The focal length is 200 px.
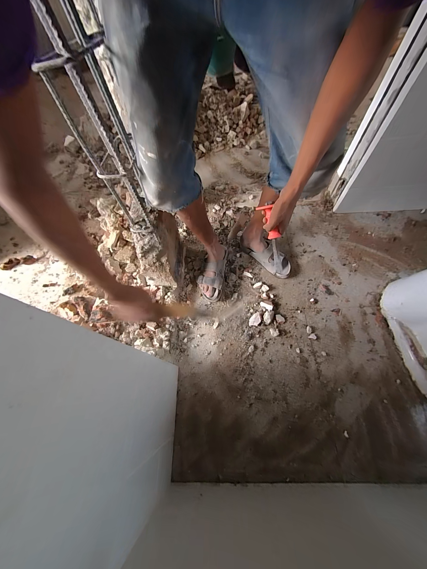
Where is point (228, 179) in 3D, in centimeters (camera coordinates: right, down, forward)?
(8.6, -61.0, 113.8)

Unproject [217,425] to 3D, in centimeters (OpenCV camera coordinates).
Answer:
(1.2, 45.2, 62.8)

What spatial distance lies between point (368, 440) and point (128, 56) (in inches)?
42.26

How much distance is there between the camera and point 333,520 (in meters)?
0.629

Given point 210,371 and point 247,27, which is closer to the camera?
point 247,27

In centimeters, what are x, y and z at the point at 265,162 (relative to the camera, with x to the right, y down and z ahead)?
(30.7, -72.8, 116.9)

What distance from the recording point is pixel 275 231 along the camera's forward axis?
1.804ft

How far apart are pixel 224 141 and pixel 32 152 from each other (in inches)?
52.04

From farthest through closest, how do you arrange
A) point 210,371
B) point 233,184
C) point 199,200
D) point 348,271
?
point 233,184, point 348,271, point 210,371, point 199,200

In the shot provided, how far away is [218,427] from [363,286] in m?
0.782

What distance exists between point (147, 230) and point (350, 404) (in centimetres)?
84.4

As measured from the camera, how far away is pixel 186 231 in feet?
3.223

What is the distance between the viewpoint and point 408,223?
958 millimetres

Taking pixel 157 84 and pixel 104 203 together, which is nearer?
pixel 157 84

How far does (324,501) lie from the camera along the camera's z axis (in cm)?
66.7

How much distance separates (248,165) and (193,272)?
0.784 m

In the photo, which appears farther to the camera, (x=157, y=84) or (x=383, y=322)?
(x=383, y=322)

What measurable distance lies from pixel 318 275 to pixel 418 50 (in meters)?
0.690

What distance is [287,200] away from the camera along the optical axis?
0.460 m

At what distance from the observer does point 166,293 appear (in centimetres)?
79.1

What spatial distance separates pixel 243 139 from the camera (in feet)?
4.230

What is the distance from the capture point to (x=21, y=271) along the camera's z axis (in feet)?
3.029

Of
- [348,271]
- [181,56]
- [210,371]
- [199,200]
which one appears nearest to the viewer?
[181,56]
